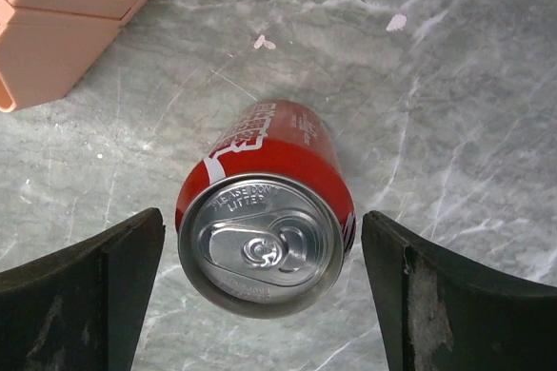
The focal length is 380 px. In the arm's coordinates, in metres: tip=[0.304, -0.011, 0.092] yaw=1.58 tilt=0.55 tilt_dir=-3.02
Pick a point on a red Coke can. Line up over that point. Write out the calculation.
Red Coke can: at (266, 221)
Spot straight below the gripper: (268, 212)
Offset right in the image ≈ 0.002 m
Offset up in the image ≈ 0.012 m (measured parallel to the ground, though from here the point appears below the landing spot)
Image right, in the arm's axes = (cos(yaw), sin(yaw)) = (cos(1.58), sin(1.58)) = (-0.009, 1.000)
Image up, in the arm's axes = (-sin(yaw), cos(yaw)) = (-1.000, -0.009)
Move = offset right * image right + offset up * image up = 0.002 * (-0.009, 1.000) + 0.012 * (-1.000, -0.009) = (-0.012, 0.002) m
Target = tip + move = (0.304, -0.011) + (-0.012, 0.002) = (0.292, -0.009) m
Distance to move = sqrt((-0.012)^2 + 0.002^2) = 0.012 m
Lined up before the move (within 0.02 m)? 0.012 < 0.02, so yes
